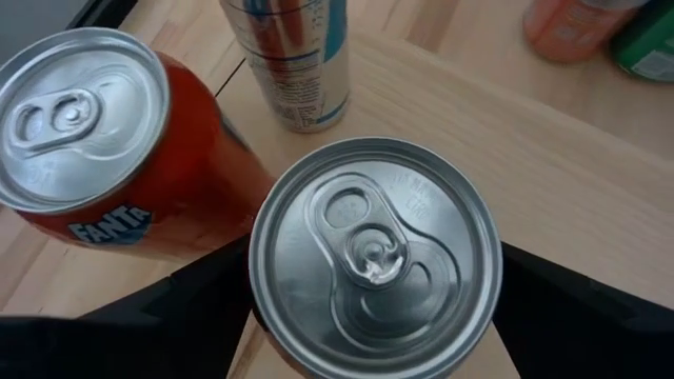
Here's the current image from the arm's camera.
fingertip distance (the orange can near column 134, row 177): 2.8 inches
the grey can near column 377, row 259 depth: 3.1 inches
